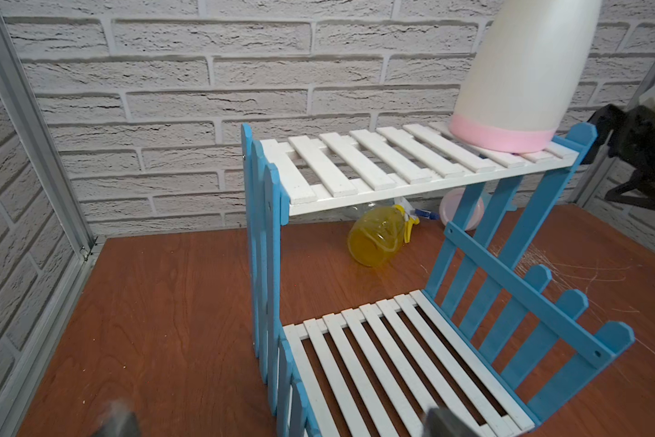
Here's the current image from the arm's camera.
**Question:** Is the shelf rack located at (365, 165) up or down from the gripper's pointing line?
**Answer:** To aim directly at the shelf rack located at (365, 165), the end effector must shift, in its own frame, up.

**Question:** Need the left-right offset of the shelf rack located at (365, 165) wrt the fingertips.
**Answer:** Estimate: 6.3 centimetres right.

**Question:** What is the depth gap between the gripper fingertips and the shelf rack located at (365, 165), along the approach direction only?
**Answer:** The shelf rack located at (365, 165) is 17.7 centimetres ahead.

